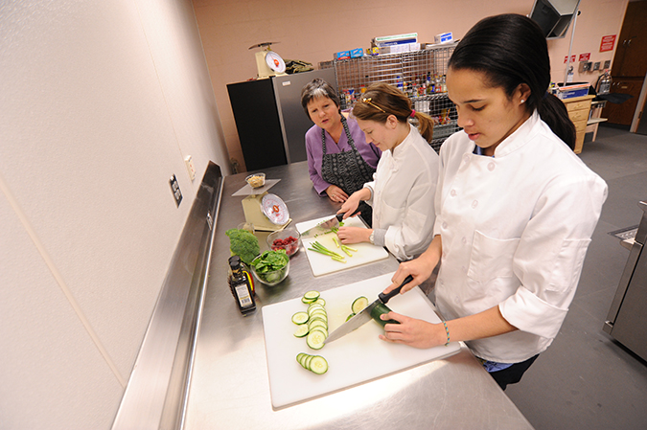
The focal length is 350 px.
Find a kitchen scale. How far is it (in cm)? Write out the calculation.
Location: (264, 208)
Edges: (243, 187), (283, 228)
Size in the image = √((283 - 243)² + (228 - 187)²) = 57 px
Physical size ≈ 22.3 cm
Distance = focal length × physical size / size in the image = 350 × 22.3 / 57 = 136.9 cm
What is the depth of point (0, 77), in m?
0.535
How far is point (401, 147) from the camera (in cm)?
118.4
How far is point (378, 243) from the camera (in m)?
1.167
